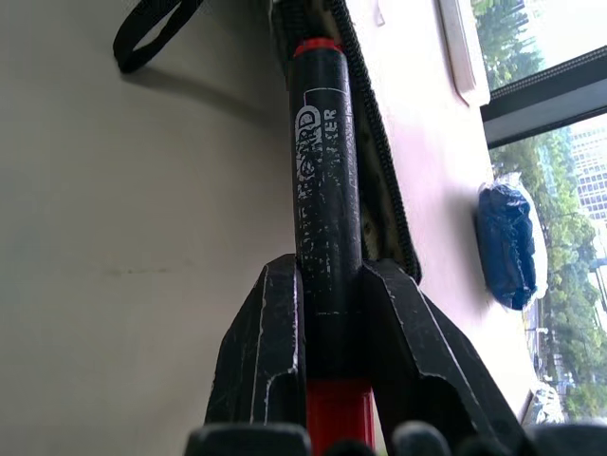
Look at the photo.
| distance from the surface at (113, 293) to the surface at (55, 365) | 2 centimetres |
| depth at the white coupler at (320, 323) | Can't see any white coupler |
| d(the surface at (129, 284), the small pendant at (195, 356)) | Not in the image |
| red marker (x, y) | (322, 180) |
| camera-to-surface at (445, 28) distance | 49 centimetres |
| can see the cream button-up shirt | 0 |
